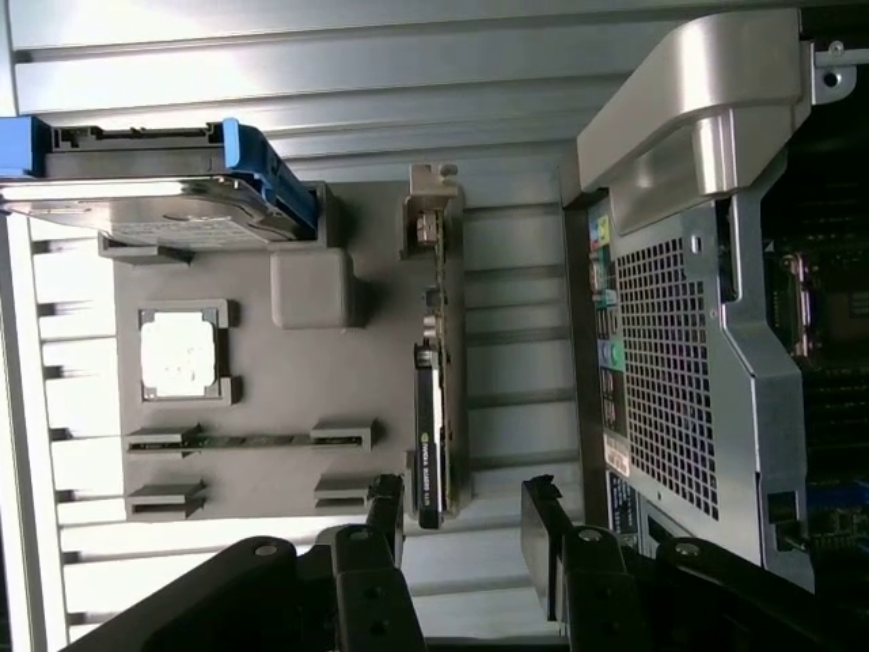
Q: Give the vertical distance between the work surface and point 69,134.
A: about 15.6 cm
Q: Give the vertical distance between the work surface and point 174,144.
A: about 15.7 cm
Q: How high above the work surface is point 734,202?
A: about 15.2 cm
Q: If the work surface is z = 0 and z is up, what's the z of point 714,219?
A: about 15.3 cm
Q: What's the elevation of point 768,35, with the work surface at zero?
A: about 16.9 cm
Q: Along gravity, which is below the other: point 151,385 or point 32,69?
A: point 32,69
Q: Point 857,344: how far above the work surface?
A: about 1.9 cm
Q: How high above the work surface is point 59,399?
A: about 0.0 cm
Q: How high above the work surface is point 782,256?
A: about 1.9 cm
